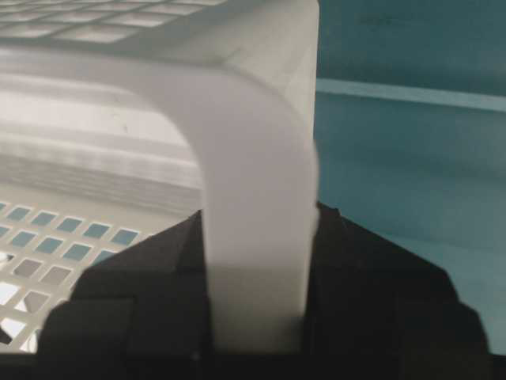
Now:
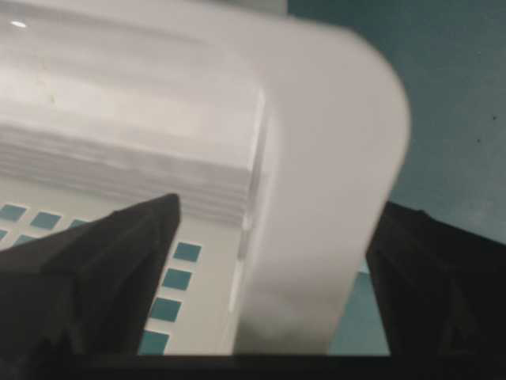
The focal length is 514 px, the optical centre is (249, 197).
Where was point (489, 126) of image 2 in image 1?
[449, 11]
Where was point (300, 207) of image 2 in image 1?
out of view
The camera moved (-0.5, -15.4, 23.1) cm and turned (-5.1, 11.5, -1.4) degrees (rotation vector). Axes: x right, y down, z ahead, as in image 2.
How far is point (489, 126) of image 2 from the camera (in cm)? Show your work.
Match in image 1: (449, 11)
Lens distortion: small
Corrected for the turn = (449, 11) rotated by (5.1, -11.5, 1.4) degrees = (347, -27)
Disparity in y = -27 - 126 = -153 px
Pixels from centre = -27 - 197 = -224 px
Depth = (focal length × move down - pixels from centre × move ahead) / disparity = (514 × (-15.4) - (-224) × 23.1) / (-153) = (-7915.6 - (-5174.4)) / (-153) = -2741.2 / (-153) = 17.9 cm
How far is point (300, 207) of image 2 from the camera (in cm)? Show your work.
Match in image 1: out of view, so can't triangulate
Estimated depth ≈ 8.4 cm
